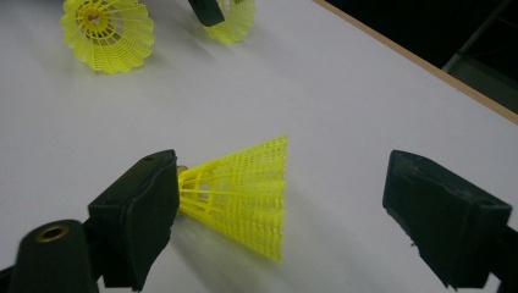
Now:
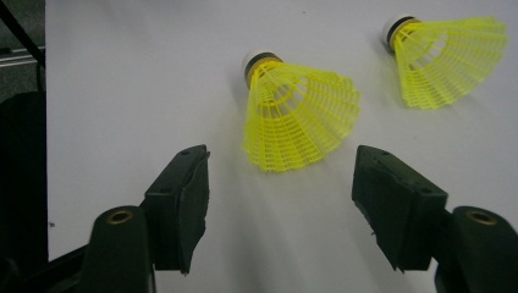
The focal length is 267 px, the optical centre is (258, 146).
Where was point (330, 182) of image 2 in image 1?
[149, 78]
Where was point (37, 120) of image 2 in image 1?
out of view
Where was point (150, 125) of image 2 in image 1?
out of view
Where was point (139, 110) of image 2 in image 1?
out of view
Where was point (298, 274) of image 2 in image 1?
[121, 120]
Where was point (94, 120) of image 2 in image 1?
out of view
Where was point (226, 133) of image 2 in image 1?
[64, 57]
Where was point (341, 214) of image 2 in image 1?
[156, 92]
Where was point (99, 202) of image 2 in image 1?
out of view
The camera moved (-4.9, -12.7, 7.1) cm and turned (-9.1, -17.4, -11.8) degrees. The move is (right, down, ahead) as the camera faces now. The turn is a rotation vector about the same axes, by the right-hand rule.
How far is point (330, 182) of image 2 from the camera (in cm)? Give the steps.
In image 1: (149, 78)
Lens distortion: small
Corrected for the turn = (149, 78) rotated by (9.1, 17.4, 11.8) degrees = (252, 24)
Disparity in y = 24 - 182 = -158 px
Pixels from centre = 24 - 146 = -122 px
Depth = (focal length * move down - pixels from centre * move ahead) / disparity = (267 * (-12.7) - (-122) * 7.1) / (-158) = (-3390.9 - (-866.2)) / (-158) = -2524.7 / (-158) = 16.0 cm
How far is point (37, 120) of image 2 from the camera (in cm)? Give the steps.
In image 1: out of view, so can't triangulate
Estimated depth ≈ 27.1 cm
